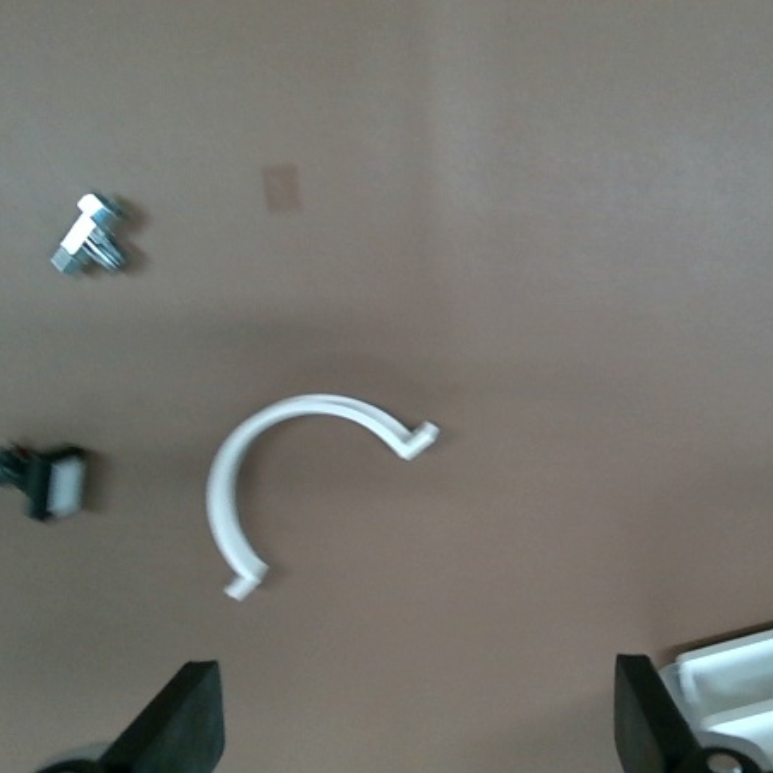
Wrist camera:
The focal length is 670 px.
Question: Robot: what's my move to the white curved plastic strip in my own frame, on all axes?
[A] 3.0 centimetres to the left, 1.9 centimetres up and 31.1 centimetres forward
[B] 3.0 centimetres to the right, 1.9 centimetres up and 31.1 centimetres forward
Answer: A

